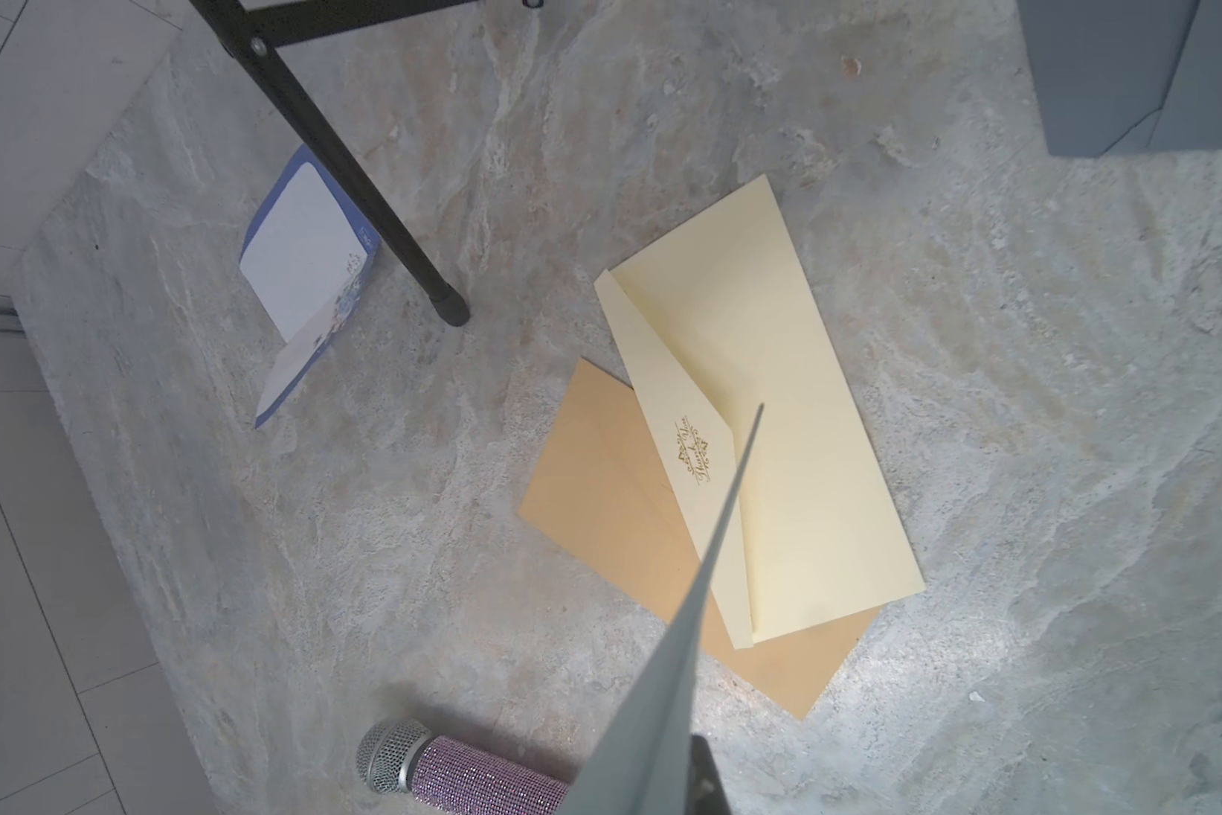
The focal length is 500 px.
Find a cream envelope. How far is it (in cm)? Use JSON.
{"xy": [711, 311], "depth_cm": 28.1}
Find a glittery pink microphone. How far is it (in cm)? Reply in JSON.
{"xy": [453, 776], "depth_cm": 35.2}
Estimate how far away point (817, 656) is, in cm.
29.3
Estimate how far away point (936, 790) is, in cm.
28.1
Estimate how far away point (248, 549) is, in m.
0.454
